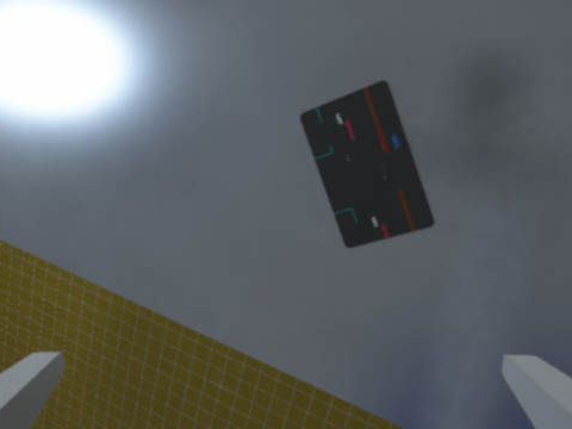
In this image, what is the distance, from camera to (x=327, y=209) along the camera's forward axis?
1.013 feet

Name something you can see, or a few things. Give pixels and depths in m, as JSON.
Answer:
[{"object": "card", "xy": [367, 166], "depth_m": 0.294}]

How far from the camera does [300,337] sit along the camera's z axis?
0.335m

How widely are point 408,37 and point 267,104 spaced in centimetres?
8.8

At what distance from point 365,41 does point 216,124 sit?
105 millimetres

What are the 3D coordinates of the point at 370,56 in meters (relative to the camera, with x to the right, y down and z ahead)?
(0.046, -0.087, 0.281)

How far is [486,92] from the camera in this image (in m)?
0.265

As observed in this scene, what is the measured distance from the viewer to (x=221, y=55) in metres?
0.310

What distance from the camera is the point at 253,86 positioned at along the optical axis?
1.009 ft

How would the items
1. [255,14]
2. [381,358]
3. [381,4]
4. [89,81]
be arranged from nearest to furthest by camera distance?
[381,4], [255,14], [381,358], [89,81]

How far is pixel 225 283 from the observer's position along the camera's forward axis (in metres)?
0.346

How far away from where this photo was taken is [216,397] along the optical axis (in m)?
1.546

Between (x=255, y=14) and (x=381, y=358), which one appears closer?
(x=255, y=14)

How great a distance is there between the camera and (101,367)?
5.554ft

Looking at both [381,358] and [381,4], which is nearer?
[381,4]

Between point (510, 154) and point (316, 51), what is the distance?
118mm

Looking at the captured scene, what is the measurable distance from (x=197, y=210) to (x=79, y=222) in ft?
0.349

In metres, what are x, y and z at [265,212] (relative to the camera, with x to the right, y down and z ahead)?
(-0.014, -0.001, 0.324)
